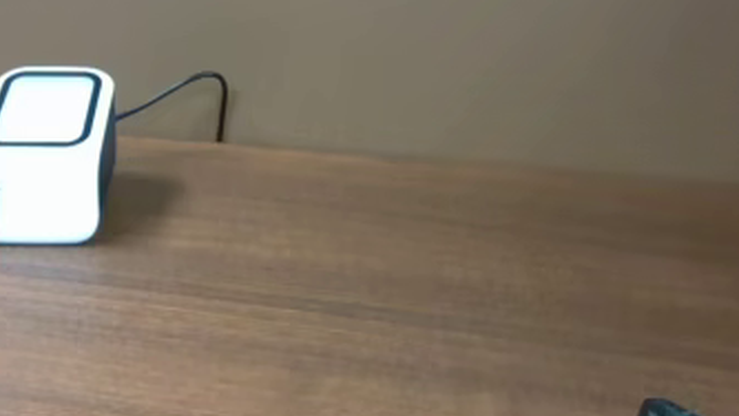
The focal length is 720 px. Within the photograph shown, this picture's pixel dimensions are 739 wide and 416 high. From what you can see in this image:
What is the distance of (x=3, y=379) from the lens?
35.3 cm

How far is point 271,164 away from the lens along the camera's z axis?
60.3 centimetres

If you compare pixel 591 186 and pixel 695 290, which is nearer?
pixel 695 290

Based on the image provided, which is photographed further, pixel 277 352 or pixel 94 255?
pixel 94 255

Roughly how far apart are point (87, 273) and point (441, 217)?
25.6cm

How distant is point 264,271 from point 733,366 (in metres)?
0.28

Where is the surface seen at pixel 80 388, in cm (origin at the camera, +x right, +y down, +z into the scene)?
(-14.7, 9.2, 35.5)

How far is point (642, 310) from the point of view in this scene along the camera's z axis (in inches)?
18.37

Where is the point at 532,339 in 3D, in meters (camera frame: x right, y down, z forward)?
(0.091, 0.075, 0.430)

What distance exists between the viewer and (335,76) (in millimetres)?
605

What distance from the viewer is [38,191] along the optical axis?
0.45 meters

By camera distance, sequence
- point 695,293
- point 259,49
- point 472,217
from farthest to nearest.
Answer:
1. point 259,49
2. point 472,217
3. point 695,293

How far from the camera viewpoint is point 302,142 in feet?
2.09

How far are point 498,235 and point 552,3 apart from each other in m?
0.19

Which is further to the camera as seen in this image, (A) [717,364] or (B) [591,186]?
(B) [591,186]

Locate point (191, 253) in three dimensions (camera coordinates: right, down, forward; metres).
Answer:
(-0.120, 0.030, 0.472)

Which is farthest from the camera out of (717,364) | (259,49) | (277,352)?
(259,49)

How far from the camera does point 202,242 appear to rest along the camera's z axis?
1.598ft

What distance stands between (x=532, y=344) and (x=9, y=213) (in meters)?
0.34

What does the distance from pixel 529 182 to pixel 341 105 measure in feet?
0.56

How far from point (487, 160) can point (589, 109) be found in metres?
0.09

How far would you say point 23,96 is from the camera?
483mm

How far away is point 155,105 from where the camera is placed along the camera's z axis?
623 mm
